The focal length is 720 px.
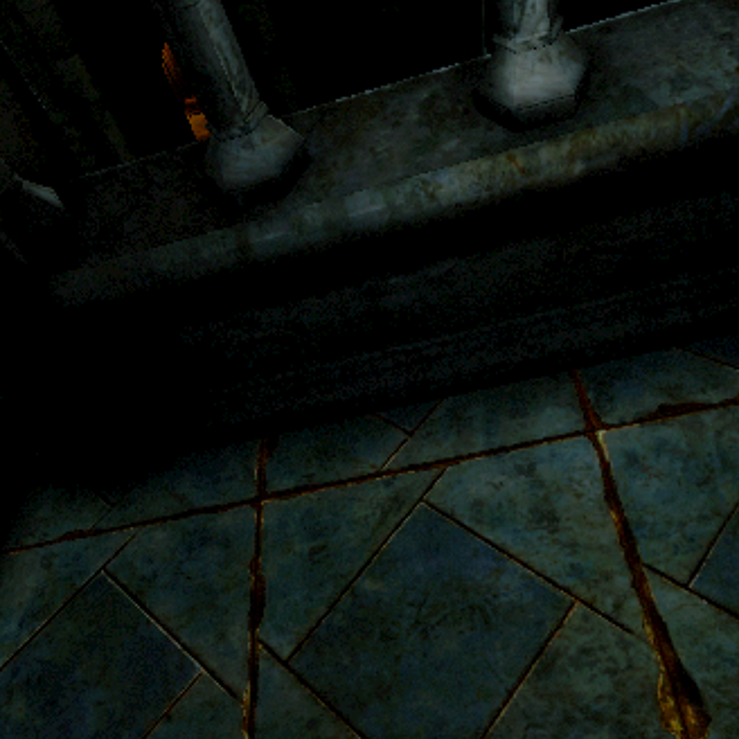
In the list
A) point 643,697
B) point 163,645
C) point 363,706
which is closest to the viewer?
point 643,697

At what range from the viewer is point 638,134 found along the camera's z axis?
7.62 feet

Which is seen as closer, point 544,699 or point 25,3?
point 544,699

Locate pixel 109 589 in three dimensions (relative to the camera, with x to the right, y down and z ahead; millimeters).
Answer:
(-1056, 905, 2854)

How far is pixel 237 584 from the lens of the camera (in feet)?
8.87

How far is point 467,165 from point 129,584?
2.03m

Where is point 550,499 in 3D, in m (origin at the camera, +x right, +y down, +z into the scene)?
(0.67, 0.49, 2.59)

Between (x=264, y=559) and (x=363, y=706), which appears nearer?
(x=363, y=706)

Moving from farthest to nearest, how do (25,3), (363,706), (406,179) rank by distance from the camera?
(25,3) → (406,179) → (363,706)

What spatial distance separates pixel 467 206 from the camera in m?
2.46

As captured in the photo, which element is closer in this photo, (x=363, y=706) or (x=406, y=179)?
(x=363, y=706)

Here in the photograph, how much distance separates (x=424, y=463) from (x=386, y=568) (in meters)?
0.48

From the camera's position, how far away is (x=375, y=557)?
262 centimetres

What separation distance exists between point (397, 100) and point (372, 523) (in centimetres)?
158

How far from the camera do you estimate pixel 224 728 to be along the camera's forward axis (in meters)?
2.33

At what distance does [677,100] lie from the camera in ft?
7.66

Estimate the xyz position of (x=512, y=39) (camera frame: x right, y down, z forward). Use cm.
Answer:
(44, -99, 235)

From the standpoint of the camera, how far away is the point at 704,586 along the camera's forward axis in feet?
7.31

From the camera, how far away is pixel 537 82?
2369 millimetres

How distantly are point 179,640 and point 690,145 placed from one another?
2438mm

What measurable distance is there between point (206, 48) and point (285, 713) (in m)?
2.11

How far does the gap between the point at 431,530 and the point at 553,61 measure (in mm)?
1600

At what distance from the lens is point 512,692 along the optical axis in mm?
2160
